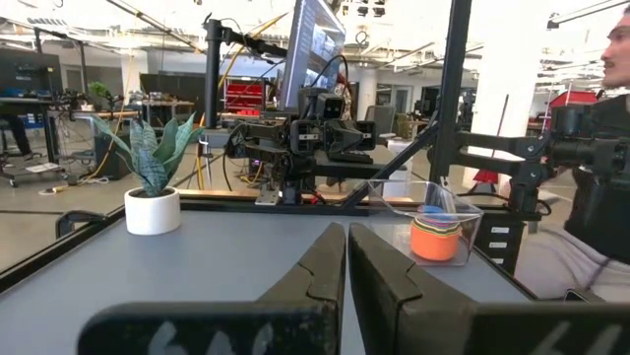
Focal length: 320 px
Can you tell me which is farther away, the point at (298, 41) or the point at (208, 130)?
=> point at (208, 130)
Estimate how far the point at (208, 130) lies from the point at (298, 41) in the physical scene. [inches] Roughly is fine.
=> 18
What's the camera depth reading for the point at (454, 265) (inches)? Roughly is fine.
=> 21
